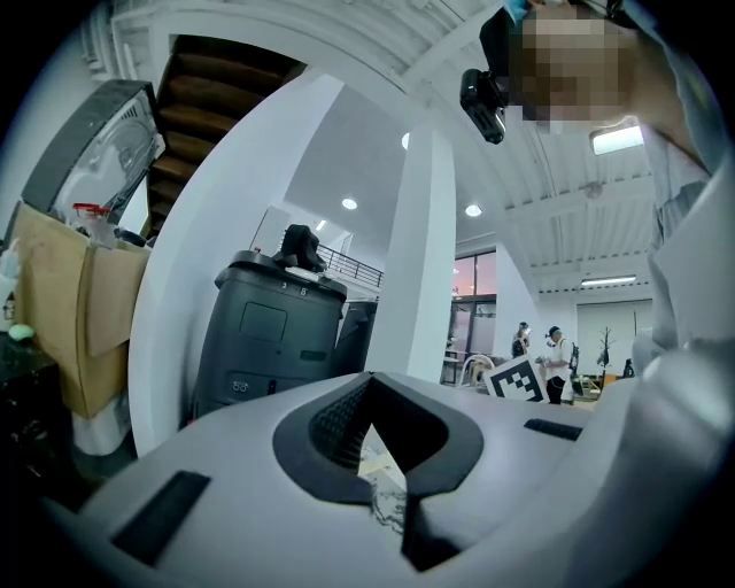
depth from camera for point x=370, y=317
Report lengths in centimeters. 101.8 cm, roughly.
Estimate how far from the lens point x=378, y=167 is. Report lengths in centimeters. Its depth is about 408.8 cm.
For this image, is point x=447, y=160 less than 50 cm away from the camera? No
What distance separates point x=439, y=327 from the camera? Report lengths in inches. About 24.5 in from the camera.
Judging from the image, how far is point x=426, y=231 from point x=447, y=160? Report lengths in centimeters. About 62.3 cm, straight-line.
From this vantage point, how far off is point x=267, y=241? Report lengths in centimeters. Close to 166.3 cm.
